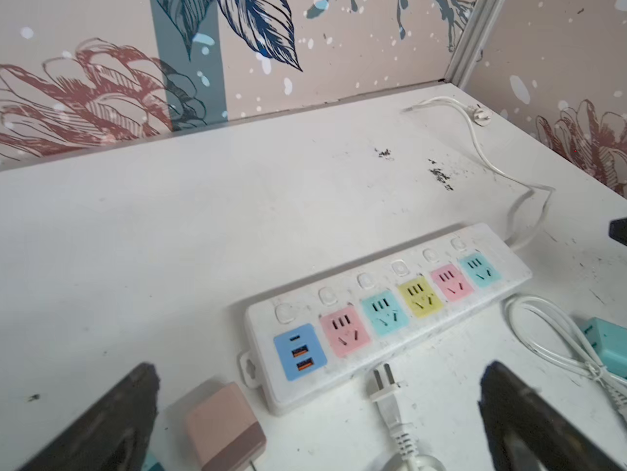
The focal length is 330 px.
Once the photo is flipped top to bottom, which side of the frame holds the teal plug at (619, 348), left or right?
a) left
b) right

b

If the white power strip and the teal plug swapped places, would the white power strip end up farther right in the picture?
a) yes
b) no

a

